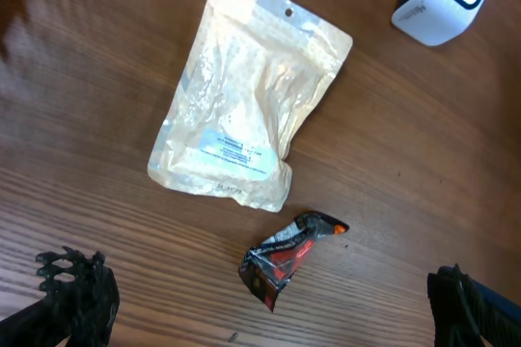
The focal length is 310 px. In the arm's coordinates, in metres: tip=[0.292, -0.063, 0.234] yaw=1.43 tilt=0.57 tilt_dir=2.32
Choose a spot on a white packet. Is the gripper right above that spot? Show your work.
White packet: pixel (266, 59)
Going straight down, the gripper lands at: (186, 199)
Gap right in the picture: about 0.075 m
Gap up in the picture: about 0.146 m
Picture right, in the arm's axes = (cos(yaw), sin(yaw)) = (cos(1.43), sin(1.43)) = (0.140, 0.990)
Picture up, in the arm's axes = (-sin(yaw), cos(yaw)) = (-0.990, 0.140)
Move = gap right * picture right + gap up * picture up = 0.075 * (0.140, 0.990) + 0.146 * (-0.990, 0.140) = (-0.134, 0.095) m
Target = tip + move = (0.292, -0.063) + (-0.134, 0.095) = (0.158, 0.032) m
Length of the move = sqrt((-0.134)^2 + 0.095^2) = 0.164 m
Lined up (within 0.02 m)? 0.164 >= 0.02, so no
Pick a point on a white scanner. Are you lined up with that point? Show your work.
White scanner: pixel (433, 19)
Going straight down, the gripper lands at: (186, 199)
Gap right in the picture: about 0.291 m
Gap up in the picture: about 0.222 m
Picture right, in the arm's axes = (cos(yaw), sin(yaw)) = (cos(1.43), sin(1.43)) = (0.140, 0.990)
Picture up, in the arm's axes = (-sin(yaw), cos(yaw)) = (-0.990, 0.140)
Move = gap right * picture right + gap up * picture up = 0.291 * (0.140, 0.990) + 0.222 * (-0.990, 0.140) = (-0.179, 0.319) m
Target = tip + move = (0.292, -0.063) + (-0.179, 0.319) = (0.113, 0.256) m
Length of the move = sqrt((-0.179)^2 + 0.319^2) = 0.366 m
Lined up (within 0.02 m)? 0.366 >= 0.02, so no
